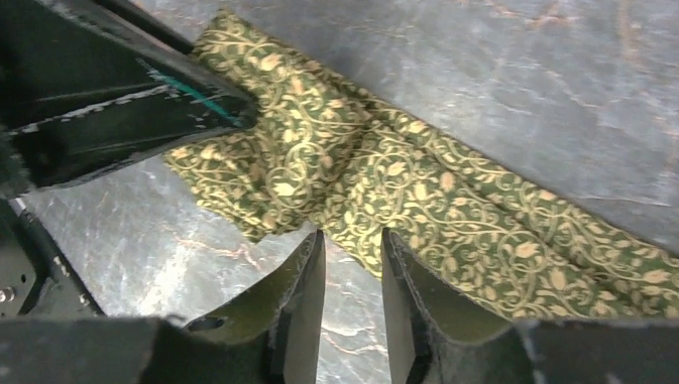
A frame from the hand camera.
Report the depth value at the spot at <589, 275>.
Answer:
6 in
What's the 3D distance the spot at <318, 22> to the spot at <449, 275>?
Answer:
5 in
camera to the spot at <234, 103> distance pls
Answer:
7 in
